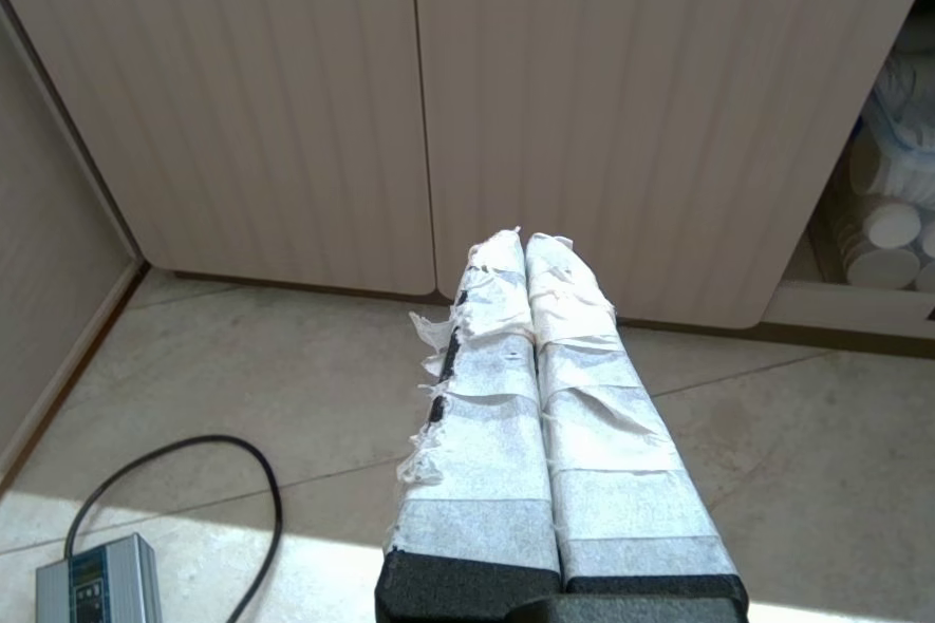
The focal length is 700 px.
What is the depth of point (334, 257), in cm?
94.0
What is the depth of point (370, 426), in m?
0.89
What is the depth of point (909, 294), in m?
0.86
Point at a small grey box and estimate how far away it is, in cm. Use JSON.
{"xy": [96, 588], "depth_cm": 70.9}
